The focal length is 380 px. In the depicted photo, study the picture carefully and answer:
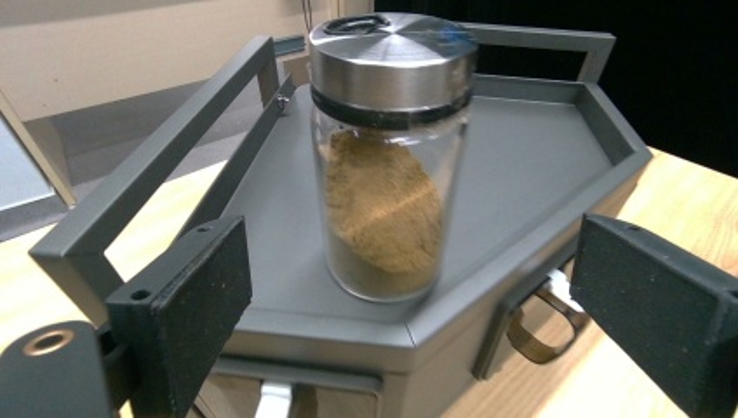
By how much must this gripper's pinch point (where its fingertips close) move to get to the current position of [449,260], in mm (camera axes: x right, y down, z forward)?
(31, 18, 75)

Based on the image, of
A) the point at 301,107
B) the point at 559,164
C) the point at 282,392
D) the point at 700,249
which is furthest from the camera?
the point at 700,249

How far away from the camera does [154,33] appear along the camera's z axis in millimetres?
1205

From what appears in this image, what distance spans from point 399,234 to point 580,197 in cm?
11.1

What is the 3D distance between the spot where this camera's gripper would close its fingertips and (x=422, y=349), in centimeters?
4.4

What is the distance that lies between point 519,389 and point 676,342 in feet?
0.721

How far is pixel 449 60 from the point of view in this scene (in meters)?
0.102

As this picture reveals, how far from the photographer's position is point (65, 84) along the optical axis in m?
1.128

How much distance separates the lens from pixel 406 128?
0.110m

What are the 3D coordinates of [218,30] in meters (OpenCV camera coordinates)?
(-0.531, -0.631, 1.322)

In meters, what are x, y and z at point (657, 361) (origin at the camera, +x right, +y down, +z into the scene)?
(0.057, 0.030, 0.074)

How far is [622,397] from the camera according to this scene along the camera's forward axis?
0.256 metres

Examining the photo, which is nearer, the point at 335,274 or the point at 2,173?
the point at 335,274

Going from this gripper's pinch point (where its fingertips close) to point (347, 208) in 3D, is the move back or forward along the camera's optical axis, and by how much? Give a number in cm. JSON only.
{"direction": "forward", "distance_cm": 2.2}

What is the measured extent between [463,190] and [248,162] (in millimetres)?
134

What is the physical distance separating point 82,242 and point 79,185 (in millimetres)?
1624

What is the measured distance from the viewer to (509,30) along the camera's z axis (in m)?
0.278

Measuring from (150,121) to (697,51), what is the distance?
2017 mm

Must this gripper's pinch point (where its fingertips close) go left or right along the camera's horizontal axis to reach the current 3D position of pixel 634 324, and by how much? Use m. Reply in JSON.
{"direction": "right", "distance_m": 0.046}

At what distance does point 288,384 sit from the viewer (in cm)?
14.2

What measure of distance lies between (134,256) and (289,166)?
214mm

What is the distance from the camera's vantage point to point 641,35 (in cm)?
93.7

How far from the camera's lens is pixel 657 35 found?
0.907m

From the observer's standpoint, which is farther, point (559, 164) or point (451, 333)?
point (559, 164)

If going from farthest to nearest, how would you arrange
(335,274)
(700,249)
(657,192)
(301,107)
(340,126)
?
(657,192), (700,249), (301,107), (335,274), (340,126)

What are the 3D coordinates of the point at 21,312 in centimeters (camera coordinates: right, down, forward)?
(-27.6, 8.2, 29.9)

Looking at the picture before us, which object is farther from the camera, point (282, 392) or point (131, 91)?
point (131, 91)
